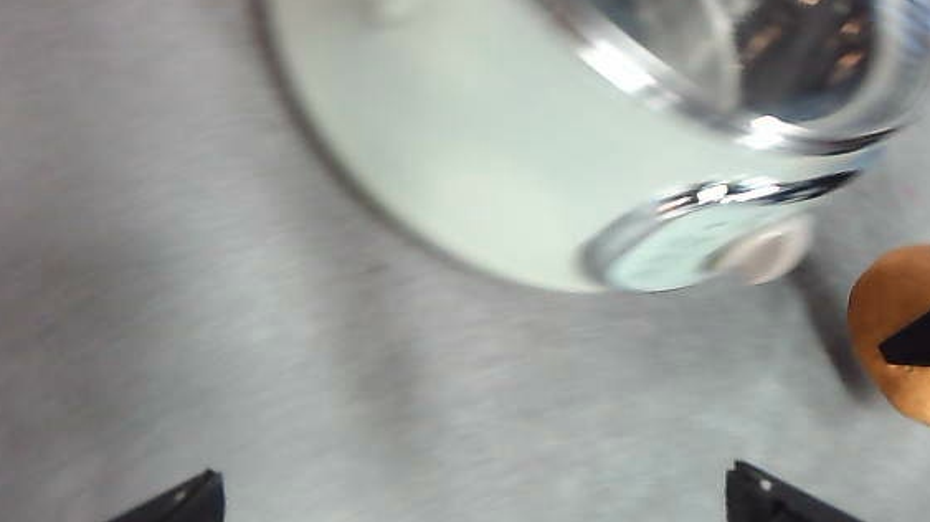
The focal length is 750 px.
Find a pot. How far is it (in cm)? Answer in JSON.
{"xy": [481, 142], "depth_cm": 23.5}
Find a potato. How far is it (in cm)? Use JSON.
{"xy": [894, 293], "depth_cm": 35.5}
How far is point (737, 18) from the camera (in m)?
0.363
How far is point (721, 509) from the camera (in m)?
0.343
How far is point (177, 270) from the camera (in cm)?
27.3
